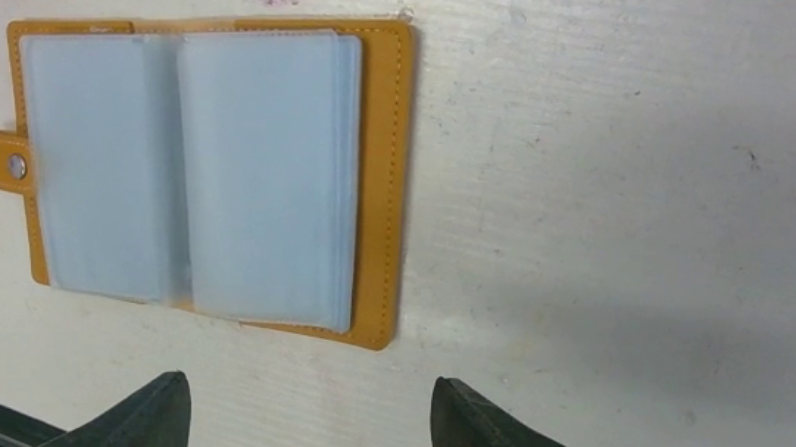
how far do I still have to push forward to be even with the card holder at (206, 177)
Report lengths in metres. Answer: 0.093
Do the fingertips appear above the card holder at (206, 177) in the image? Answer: no
